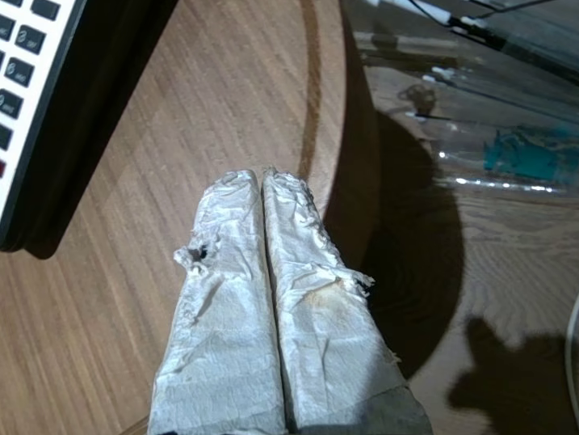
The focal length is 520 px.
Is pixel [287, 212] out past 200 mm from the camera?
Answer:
no
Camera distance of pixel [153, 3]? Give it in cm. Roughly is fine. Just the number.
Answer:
24
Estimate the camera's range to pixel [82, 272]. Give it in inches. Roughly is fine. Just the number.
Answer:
10
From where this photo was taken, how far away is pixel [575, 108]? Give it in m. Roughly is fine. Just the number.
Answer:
0.62
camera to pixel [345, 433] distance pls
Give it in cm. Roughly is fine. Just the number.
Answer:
7
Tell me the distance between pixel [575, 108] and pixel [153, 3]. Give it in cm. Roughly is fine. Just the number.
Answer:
53
